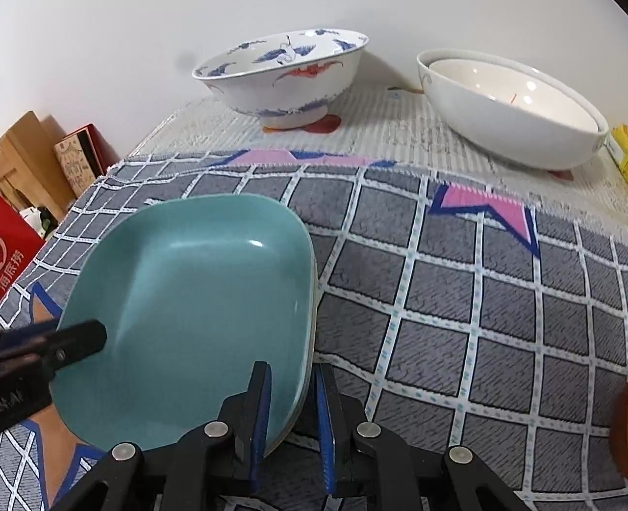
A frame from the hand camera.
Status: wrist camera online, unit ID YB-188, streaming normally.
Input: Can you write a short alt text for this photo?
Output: A robot gripper reaches the edge of a teal dish on a checked cloth, with two bowls behind it.
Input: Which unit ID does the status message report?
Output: Unit ID YB-188
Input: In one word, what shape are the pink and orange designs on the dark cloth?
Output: Stars
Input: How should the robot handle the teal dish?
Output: Grip its rim gently and keep it level.
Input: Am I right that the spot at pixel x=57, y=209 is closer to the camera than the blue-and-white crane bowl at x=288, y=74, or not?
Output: no
